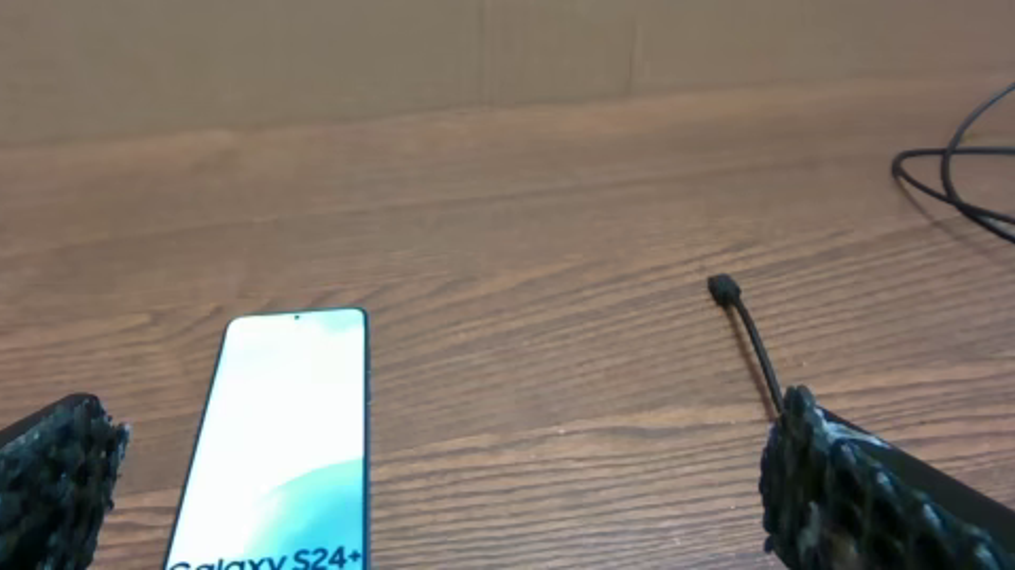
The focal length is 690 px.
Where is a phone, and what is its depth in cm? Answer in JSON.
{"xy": [289, 431], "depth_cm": 30.2}
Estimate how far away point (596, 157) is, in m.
0.553
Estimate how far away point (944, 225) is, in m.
0.458
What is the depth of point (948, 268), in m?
0.415
